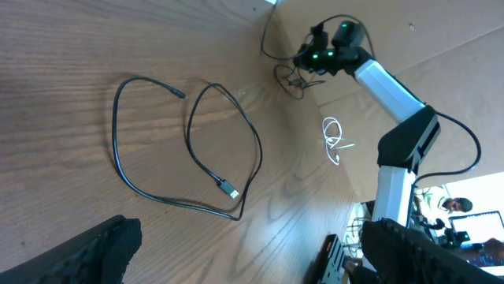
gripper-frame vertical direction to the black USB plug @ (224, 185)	down
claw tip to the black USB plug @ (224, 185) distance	33.6 centimetres
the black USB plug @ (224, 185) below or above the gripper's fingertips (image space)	above
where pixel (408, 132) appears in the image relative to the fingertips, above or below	above
